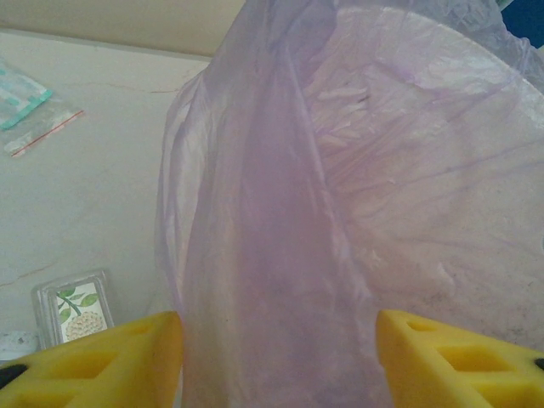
[request] the spot at x=448, y=145 vs the spot at x=190, y=58, which is further away
(A) the spot at x=448, y=145
(B) the spot at x=190, y=58
[reply] B
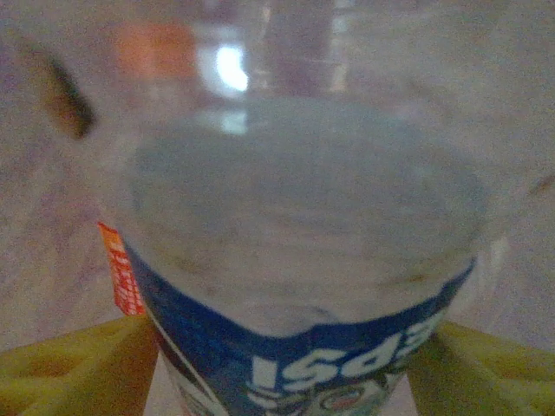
[request] the spot at x=155, y=347 vs the spot at x=46, y=324, which is further away
(A) the spot at x=46, y=324
(B) the spot at x=155, y=347
[reply] A
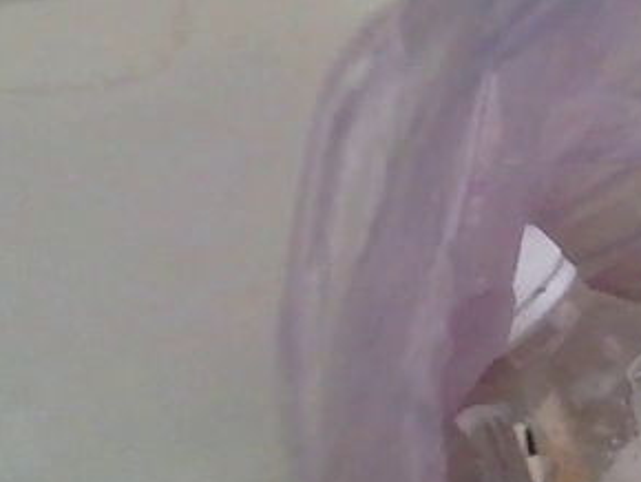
[request] the spot at x=195, y=193 vs the spot at x=597, y=107, which is further away
(A) the spot at x=597, y=107
(B) the spot at x=195, y=193
[reply] B
